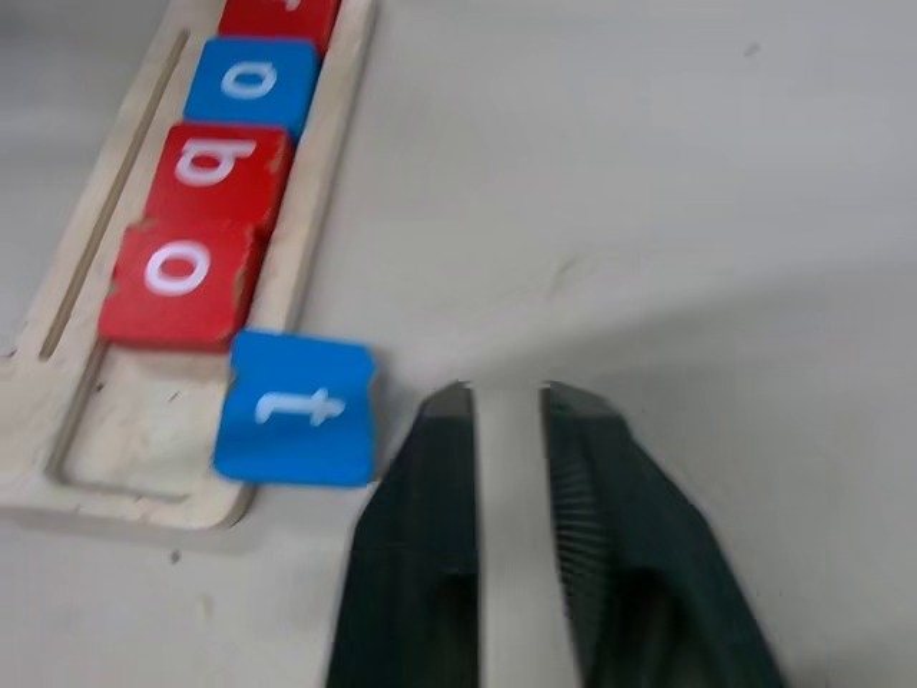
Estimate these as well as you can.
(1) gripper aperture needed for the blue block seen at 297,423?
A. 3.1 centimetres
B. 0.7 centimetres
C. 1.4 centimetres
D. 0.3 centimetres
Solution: A
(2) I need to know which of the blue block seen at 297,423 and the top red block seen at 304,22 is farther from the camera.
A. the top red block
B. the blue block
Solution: A
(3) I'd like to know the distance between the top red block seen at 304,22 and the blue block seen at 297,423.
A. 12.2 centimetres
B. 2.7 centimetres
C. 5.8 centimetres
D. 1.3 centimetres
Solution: A
